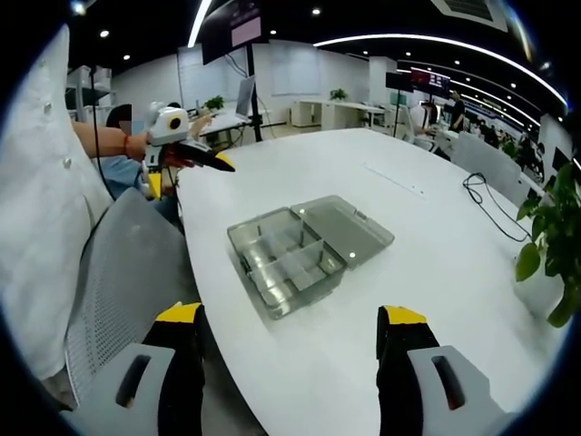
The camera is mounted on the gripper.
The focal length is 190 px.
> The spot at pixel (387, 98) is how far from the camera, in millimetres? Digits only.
3666
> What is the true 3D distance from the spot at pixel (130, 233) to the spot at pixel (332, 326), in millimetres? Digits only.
317
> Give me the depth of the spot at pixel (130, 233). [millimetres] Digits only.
215
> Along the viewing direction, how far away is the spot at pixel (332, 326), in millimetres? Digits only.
215
